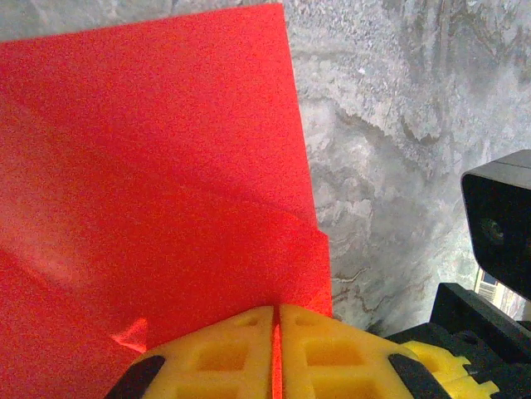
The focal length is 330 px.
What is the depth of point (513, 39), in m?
0.20
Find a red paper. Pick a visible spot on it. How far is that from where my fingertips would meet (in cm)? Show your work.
Where the fingertips would meet: at (274, 322), depth ≈ 9.3 cm
Red paper: at (122, 116), depth ≈ 5.6 cm
Forward = object depth - fingertip depth = 5.6 - 9.3 = -3.7 cm
Right of the fingertips ≈ -2.7 cm
Down from the fingertips ≈ -4.9 cm
Total distance = sqrt(forward^2 + right^2 + down^2) = sqrt((-3.7)^2 + (-2.7)^2 + (-4.9)^2) = 6.7 cm
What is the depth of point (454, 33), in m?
0.14
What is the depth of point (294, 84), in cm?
8.5
